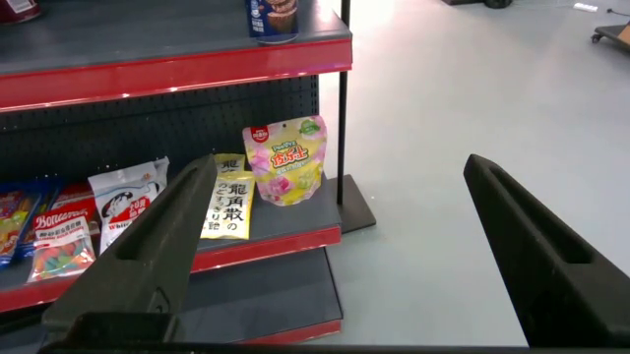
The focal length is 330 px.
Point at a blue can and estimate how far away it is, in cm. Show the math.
Position in the image: (270, 26)
Opposite edges: (249, 22), (296, 22)
Size in the image = 296 - 249 = 47 px
Actual size ≈ 5.6 cm
Depth = focal length * actual size / size in the image = 330 * 5.6 / 47 = 39.3 cm
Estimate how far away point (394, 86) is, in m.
2.112
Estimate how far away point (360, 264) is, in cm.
126.6
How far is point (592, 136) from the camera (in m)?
1.848
